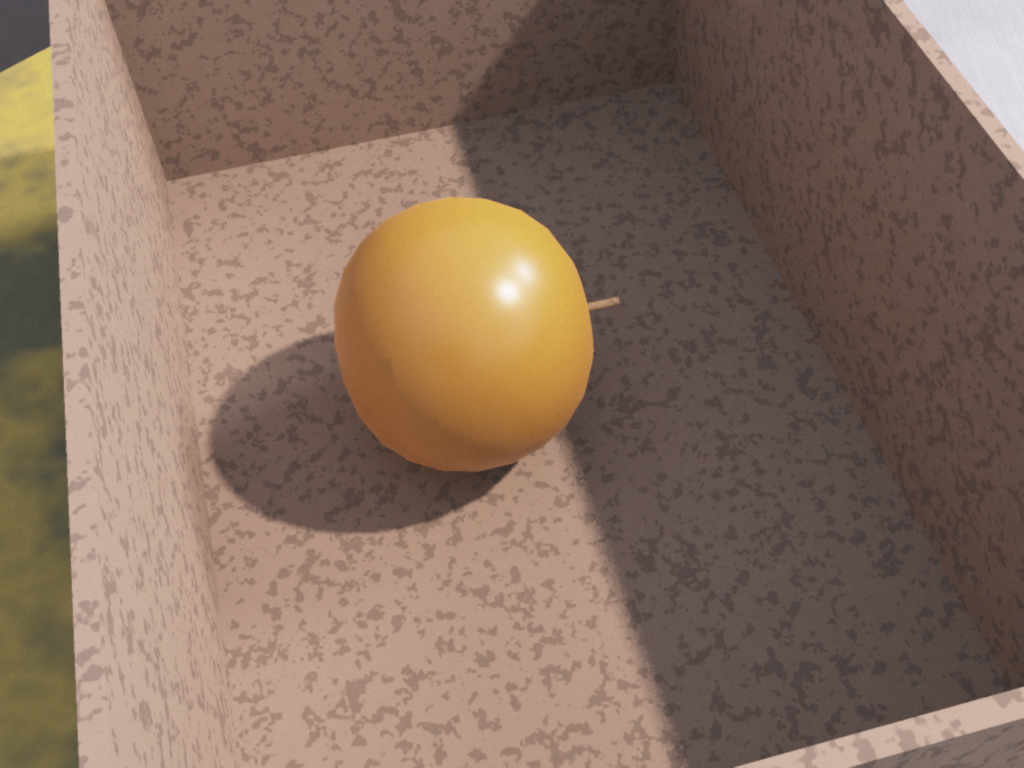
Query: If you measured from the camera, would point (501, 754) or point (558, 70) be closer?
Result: point (501, 754)
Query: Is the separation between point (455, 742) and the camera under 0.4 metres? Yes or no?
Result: yes
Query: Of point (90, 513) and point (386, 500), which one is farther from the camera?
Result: point (386, 500)
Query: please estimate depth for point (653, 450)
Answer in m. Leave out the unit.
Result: 0.352
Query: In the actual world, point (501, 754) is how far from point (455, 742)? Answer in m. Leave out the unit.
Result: 0.012
